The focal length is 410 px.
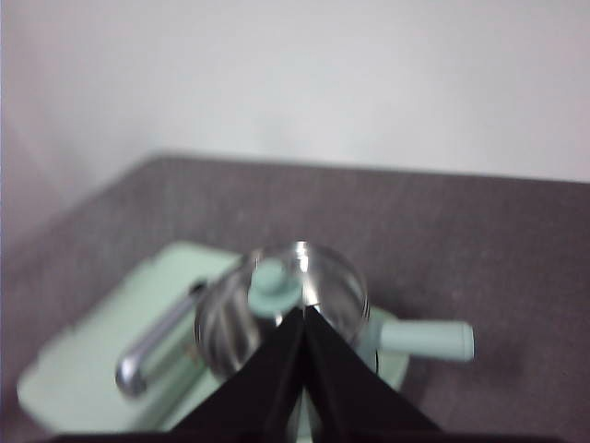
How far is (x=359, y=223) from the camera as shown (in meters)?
0.682

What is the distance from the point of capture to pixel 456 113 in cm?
67.6

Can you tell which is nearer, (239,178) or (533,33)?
(533,33)

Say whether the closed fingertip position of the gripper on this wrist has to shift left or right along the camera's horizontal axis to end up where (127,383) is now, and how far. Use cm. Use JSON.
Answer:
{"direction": "left", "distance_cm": 15.9}

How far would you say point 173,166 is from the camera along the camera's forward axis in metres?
1.005

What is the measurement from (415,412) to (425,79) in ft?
2.210

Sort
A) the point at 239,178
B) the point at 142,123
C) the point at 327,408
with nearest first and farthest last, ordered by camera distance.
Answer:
the point at 327,408 → the point at 239,178 → the point at 142,123

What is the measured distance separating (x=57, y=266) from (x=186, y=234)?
238 mm

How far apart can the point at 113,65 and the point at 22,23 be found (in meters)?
0.295

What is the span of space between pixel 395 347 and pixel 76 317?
0.508 meters

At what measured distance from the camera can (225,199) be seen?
0.828 meters

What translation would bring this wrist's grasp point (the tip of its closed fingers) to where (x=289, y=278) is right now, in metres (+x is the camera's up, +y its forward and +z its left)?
(-0.020, 0.230, 0.012)

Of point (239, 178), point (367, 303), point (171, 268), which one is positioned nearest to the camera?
point (367, 303)

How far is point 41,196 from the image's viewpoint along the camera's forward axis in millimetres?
1141

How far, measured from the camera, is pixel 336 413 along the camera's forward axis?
0.071 metres

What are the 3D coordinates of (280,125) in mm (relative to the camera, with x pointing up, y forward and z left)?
(196, 864, 45)

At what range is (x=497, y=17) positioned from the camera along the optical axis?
56.8 centimetres

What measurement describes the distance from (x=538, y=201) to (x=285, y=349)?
654 mm

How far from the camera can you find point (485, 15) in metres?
0.573

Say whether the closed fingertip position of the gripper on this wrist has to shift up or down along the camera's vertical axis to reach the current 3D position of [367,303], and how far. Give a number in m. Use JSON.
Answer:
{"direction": "down", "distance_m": 0.041}

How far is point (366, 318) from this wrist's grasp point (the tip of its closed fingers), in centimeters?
23.3

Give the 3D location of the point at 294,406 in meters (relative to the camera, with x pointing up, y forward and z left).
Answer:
(-0.043, 0.097, 0.002)

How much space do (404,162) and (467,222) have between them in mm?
196

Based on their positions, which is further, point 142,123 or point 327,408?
point 142,123

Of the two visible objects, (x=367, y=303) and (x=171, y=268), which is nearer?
(x=367, y=303)

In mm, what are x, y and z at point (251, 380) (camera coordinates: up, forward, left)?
(-31, 81, 10)

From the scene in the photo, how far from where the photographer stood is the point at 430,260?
1.910 feet
